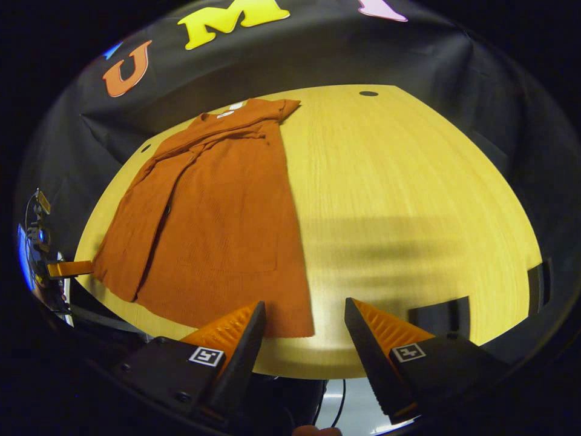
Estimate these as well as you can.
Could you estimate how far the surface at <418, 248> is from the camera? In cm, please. 15
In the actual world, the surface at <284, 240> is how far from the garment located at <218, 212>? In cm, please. 11
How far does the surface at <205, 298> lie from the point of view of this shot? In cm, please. 17
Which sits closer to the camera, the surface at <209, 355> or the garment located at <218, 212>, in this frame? surface at <209, 355>
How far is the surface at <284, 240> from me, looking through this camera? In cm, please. 20
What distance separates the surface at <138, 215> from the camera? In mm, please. 282
